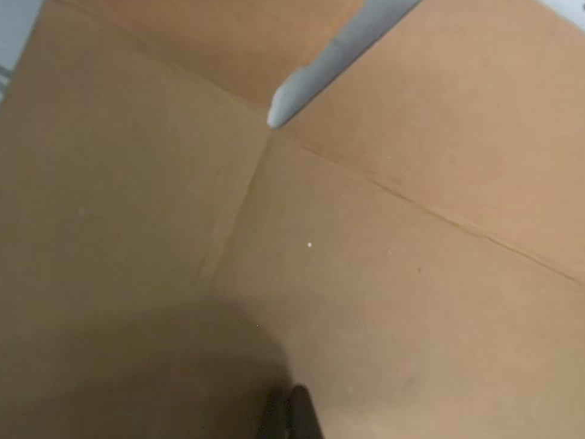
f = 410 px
the cardboard at pixel <480, 251> alignment move from the gripper's centerline: right 2 inches; up 1 inch
the cardboard at pixel <480, 251> forward separation from fingertips along the gripper's pointing direction: 1 inch
